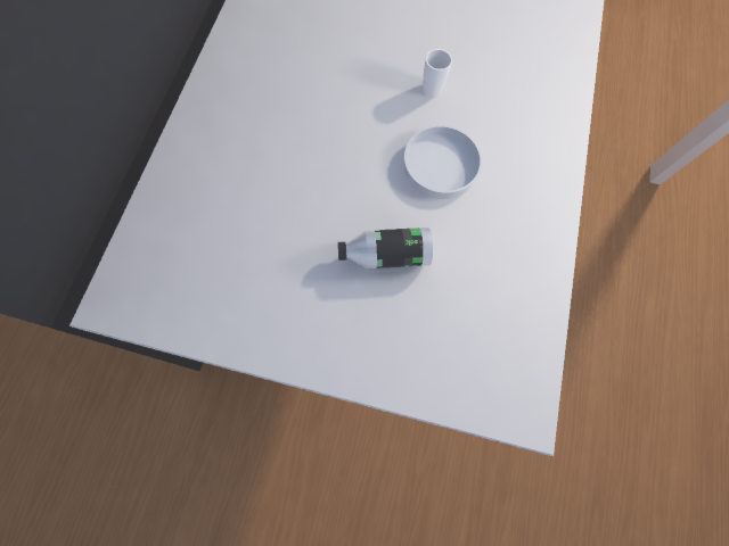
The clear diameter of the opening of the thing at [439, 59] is 4.3cm.
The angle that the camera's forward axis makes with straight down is 18°.
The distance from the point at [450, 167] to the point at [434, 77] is 16.5cm.
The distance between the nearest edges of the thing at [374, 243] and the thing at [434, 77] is 28.9cm.
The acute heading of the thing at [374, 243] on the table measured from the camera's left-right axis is 4°.
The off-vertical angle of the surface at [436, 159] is 90°.
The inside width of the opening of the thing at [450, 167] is 13.1cm.
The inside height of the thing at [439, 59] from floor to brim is 7.0cm.
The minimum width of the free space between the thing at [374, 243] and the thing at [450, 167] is 7.7cm.
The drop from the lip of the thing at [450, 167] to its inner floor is 2.1cm.
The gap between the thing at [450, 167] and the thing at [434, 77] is 7.9cm.
